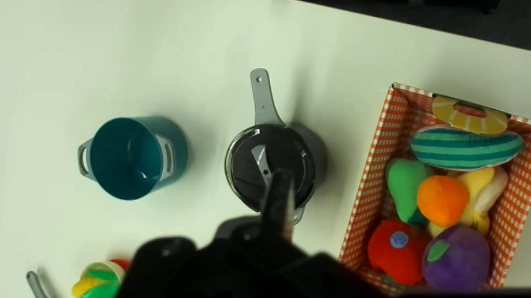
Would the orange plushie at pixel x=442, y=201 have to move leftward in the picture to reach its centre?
yes

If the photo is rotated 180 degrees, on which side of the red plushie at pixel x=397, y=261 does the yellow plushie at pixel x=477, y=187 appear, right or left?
left

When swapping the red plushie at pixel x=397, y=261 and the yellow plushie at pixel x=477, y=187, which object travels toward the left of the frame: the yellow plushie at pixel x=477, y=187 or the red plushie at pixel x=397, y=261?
the yellow plushie

